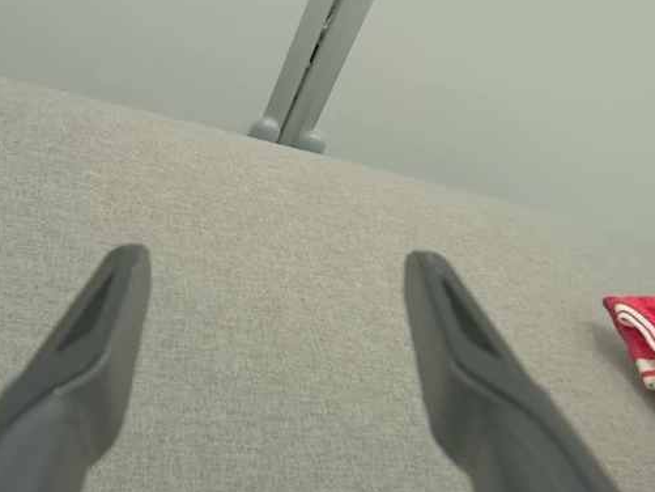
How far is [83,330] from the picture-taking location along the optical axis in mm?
82

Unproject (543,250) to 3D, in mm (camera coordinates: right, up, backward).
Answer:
(164, -3, -503)

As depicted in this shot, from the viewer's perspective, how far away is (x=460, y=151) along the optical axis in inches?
36.97

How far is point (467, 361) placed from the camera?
0.082 meters

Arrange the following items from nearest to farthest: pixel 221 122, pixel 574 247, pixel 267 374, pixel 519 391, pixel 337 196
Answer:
pixel 519 391
pixel 267 374
pixel 337 196
pixel 574 247
pixel 221 122

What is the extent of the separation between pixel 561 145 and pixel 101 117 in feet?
2.470

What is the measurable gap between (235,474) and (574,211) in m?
0.939

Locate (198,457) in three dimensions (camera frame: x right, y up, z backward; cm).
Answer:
(-4.7, -7.6, -22.7)

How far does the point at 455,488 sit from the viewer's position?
0.876 ft

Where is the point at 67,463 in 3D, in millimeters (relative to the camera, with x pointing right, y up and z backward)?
(-29, -25, -69)

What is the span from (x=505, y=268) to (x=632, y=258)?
197 millimetres

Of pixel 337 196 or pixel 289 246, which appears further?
pixel 337 196

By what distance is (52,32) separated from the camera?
0.697 meters

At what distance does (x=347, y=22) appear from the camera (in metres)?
0.785

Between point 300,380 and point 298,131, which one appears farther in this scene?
point 298,131

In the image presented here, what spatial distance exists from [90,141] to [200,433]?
21.0 cm

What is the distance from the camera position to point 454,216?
1.612 ft

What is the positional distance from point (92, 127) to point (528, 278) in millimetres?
306

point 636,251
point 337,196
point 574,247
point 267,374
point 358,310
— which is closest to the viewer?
point 267,374

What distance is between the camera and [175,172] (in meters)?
0.373

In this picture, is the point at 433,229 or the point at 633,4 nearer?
the point at 433,229

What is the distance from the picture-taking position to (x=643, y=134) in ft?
3.254

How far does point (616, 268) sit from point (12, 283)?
1.517 feet
